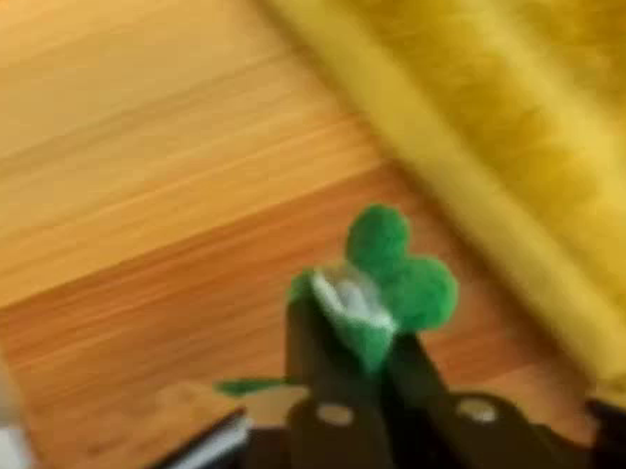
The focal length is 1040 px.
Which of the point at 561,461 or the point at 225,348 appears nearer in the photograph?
the point at 561,461

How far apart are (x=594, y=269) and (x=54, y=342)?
0.117m

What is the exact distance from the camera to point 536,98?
22.1 cm

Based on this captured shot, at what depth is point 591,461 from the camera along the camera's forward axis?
0.431 ft

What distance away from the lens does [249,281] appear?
228 mm

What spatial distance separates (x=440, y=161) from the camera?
8.81 inches

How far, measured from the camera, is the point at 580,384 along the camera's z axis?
0.253 m

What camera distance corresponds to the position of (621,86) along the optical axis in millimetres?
223

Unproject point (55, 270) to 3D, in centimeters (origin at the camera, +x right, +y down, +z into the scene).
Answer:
(-5.5, 0.8, 21.6)

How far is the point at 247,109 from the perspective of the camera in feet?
0.707

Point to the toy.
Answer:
(416, 293)

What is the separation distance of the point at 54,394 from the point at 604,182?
0.127 meters

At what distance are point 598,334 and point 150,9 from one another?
0.119m

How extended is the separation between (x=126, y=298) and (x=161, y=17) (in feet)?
0.198

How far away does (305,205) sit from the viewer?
22.5 cm

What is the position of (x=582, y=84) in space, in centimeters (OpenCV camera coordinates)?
(5.4, -3.1, 22.2)

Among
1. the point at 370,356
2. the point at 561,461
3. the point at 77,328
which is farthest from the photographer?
the point at 77,328

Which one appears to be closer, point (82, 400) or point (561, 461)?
point (561, 461)
